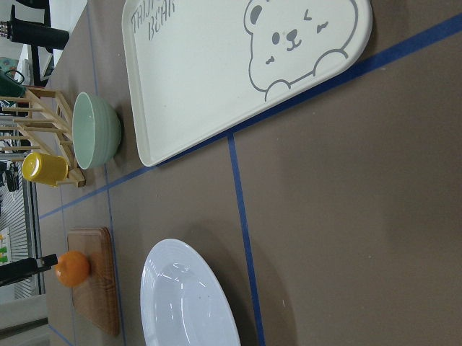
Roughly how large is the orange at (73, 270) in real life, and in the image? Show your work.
True span ≈ 7.4 cm
Edges: (65, 253), (80, 283)
Span in pixels = √((80 − 65)² + (283 − 253)²) = 34 px
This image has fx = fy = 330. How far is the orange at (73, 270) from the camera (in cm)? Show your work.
Distance = focal length × true span / span in pixels = 330 × 7.4 / 34 = 71.8 cm
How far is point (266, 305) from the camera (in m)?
0.326
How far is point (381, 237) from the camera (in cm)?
23.4
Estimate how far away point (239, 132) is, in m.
0.345
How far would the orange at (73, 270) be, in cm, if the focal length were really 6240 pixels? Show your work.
Distance = focal length × true span / span in pixels = 6240 × 7.4 / 34 = 1358.1 cm
